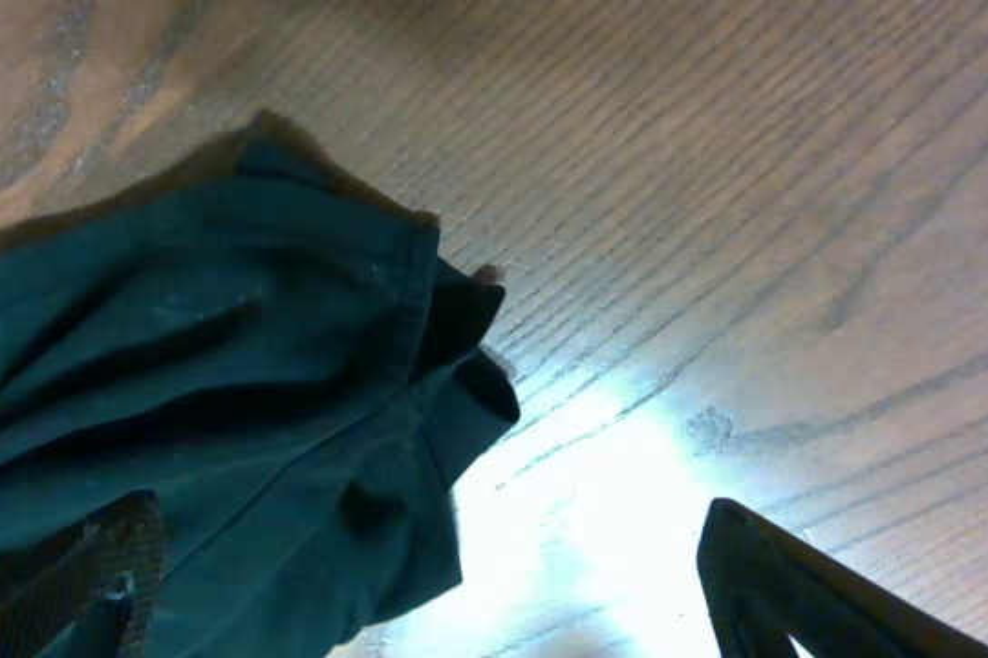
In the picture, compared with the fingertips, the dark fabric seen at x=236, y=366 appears higher.
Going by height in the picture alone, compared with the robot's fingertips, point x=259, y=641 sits lower.
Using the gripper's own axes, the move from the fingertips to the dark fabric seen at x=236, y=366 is 6.4 cm left, 2.1 cm down and 9.9 cm forward.
